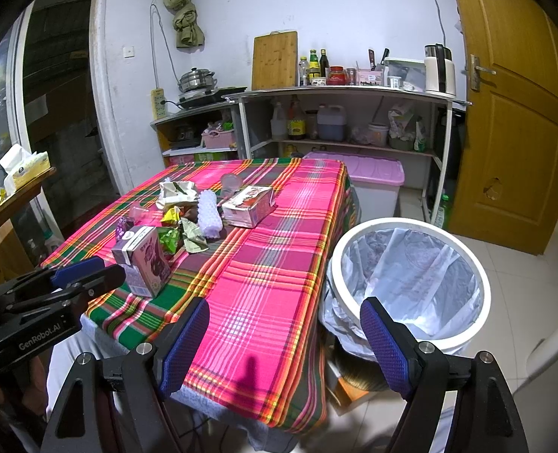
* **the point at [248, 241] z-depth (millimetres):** 311
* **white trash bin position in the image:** [408, 281]
